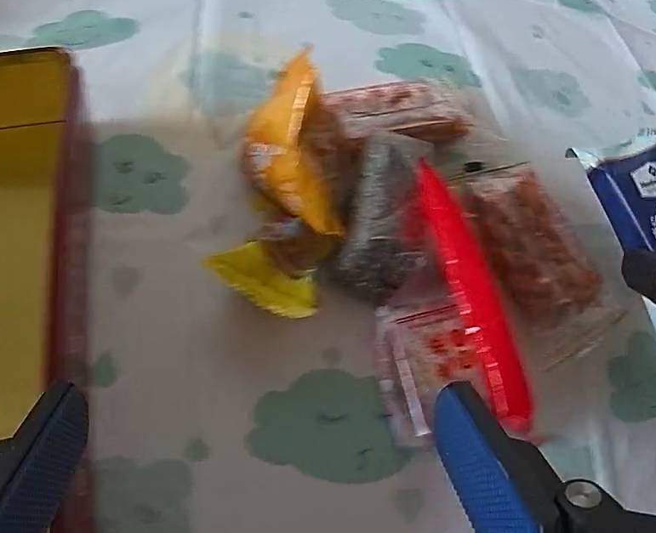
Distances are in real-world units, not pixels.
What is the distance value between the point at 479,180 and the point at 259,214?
10.3cm

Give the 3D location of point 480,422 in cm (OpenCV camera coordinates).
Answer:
(3.0, 3.0, 9.7)

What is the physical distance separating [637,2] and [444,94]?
39.3cm

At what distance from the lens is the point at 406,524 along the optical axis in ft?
0.56

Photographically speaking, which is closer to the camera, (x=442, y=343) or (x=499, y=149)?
(x=442, y=343)

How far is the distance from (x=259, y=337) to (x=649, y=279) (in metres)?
0.16

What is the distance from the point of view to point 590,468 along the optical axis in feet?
0.64

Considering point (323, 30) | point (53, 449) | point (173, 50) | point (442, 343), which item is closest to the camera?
point (53, 449)

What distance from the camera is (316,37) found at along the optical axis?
0.29m

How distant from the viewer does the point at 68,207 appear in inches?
6.42

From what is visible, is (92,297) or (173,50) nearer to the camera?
(92,297)

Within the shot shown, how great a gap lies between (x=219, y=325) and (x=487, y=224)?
0.402ft

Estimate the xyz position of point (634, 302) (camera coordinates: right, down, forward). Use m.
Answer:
(0.161, 0.020, 0.241)

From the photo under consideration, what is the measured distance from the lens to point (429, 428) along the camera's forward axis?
0.17 meters

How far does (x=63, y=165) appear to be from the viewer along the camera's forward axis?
0.522 feet

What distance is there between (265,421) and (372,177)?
99 millimetres

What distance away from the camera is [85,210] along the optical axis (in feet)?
0.68

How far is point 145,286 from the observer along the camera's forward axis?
0.20m

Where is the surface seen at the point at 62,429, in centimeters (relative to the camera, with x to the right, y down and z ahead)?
(-5.0, 3.2, 8.9)

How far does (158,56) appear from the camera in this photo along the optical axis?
0.26 m

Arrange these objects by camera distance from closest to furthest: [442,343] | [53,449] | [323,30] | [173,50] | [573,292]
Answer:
[53,449]
[442,343]
[573,292]
[173,50]
[323,30]

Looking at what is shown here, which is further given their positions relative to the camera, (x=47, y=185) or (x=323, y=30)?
(x=323, y=30)

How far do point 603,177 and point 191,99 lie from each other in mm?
202
